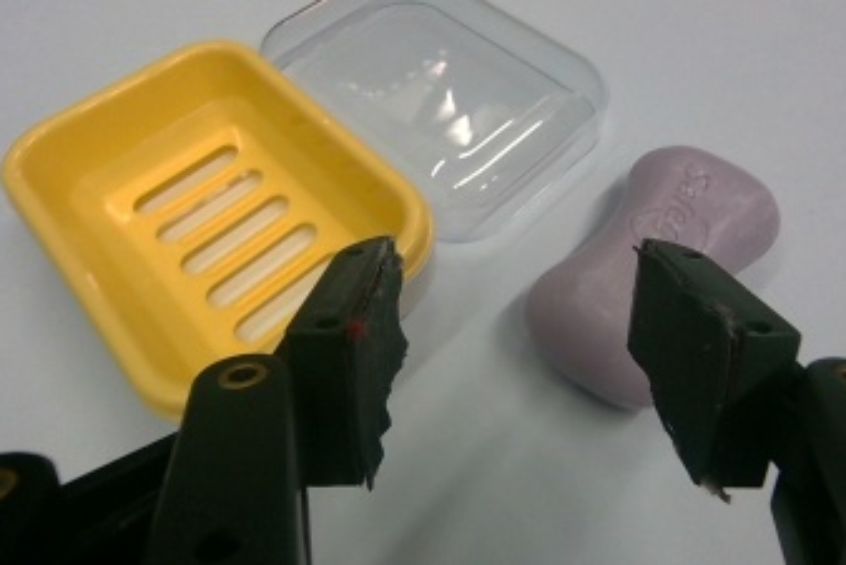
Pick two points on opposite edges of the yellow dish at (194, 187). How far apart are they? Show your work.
Actual span ≈ 9.2 cm
Edges: (74, 290), (344, 131)
Span in pixels = sqrt((344 - 74)^2 + (290 - 131)^2) = 313 px
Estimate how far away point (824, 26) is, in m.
0.253
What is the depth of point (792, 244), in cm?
19.4
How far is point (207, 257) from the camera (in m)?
0.187
